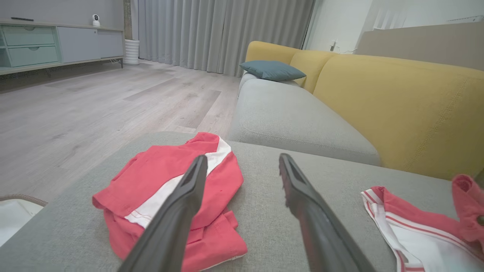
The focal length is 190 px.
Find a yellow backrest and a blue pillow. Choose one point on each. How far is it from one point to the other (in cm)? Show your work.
Yellow backrest: pixel (409, 101), depth ≈ 63.8 cm
Blue pillow: pixel (274, 71), depth ≈ 162.5 cm
Difference across the image ≈ 58.2 cm
Depth difference = 162.5 − 63.8 = 98.7 cm
Total distance = √(difference across the image² + depth difference²) = √(58.2² + 98.7²) = 114.6 cm
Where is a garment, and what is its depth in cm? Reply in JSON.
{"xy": [131, 199], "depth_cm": 22.0}
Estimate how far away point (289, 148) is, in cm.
63.4
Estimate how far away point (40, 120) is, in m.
1.049
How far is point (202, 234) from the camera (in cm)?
21.3
